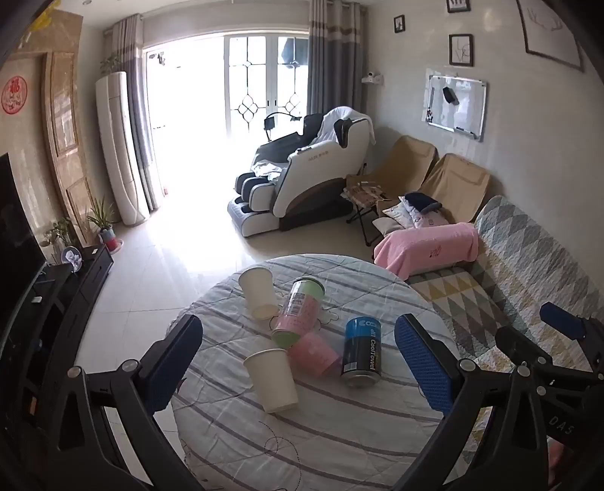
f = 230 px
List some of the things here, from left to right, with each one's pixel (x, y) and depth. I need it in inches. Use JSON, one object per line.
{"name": "potted plant", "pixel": [99, 216], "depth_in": 62.4}
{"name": "white paper cup", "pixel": [256, 283], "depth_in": 17.2}
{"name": "white paper cup", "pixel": [269, 370], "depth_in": 11.5}
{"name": "pink and green can", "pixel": [298, 316], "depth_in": 14.7}
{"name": "white massage chair", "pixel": [307, 187], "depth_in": 71.4}
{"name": "pink cup", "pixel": [310, 353], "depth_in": 12.8}
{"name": "blue and black can", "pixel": [361, 367], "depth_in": 11.7}
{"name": "pink towel", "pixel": [405, 253], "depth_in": 35.7}
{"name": "brown folding chair", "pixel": [407, 165], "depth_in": 68.7}
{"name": "brown folding chair", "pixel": [461, 185], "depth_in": 47.6}
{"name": "whiteboard", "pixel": [465, 116], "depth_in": 42.2}

